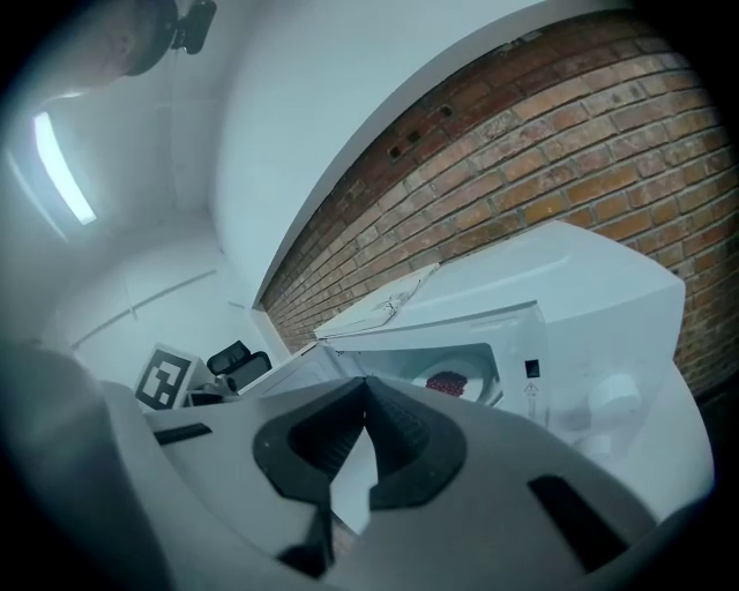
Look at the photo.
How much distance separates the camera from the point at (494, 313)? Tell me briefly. Around 4.6 in.
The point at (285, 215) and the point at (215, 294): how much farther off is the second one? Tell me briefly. Around 44.8 in deeper.
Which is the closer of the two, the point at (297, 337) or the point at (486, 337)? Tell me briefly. Looks like the point at (486, 337).
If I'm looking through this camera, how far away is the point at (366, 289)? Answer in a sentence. The depth is 30.6 in.
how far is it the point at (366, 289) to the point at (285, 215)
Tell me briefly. Looks like 19.5 in.
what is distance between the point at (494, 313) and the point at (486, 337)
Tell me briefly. About 1.0 in apart.
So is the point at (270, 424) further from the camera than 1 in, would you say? yep
